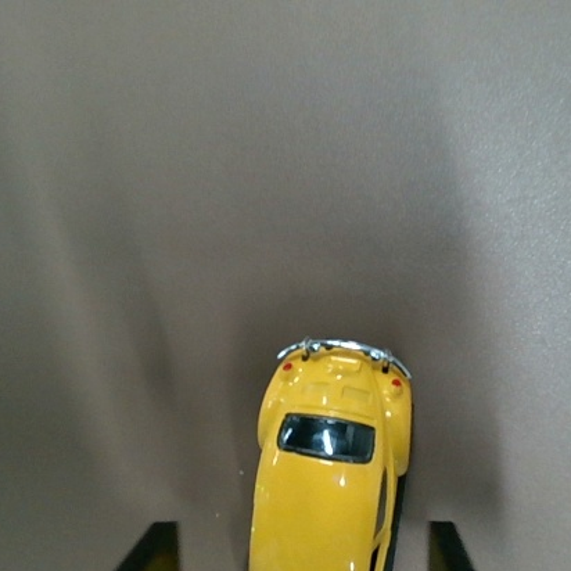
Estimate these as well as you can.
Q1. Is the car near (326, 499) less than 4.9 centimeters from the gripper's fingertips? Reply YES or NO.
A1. YES.

